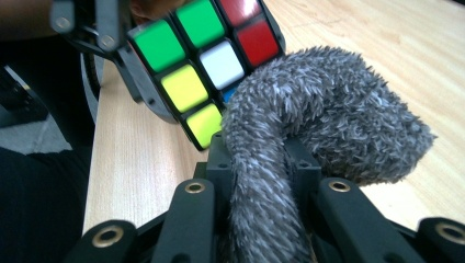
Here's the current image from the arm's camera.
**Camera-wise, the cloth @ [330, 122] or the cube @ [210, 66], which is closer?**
cloth

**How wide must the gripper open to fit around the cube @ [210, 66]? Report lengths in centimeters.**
2

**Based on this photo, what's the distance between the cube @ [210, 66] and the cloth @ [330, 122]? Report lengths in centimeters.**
7

